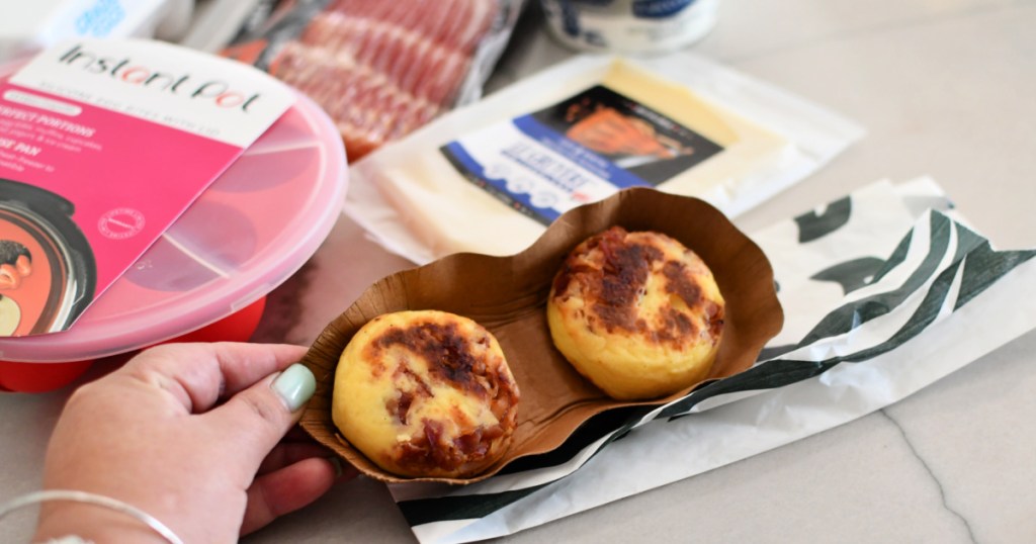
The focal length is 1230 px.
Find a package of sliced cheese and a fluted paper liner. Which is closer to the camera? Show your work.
Package of sliced cheese: at (590, 152), depth ≈ 48.1 cm
Fluted paper liner: at (524, 316), depth ≈ 40.9 cm
Compare the depths: 40.9 < 48.1
Answer: fluted paper liner
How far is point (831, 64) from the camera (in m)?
0.555
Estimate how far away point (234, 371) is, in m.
0.356
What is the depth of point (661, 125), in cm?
49.5
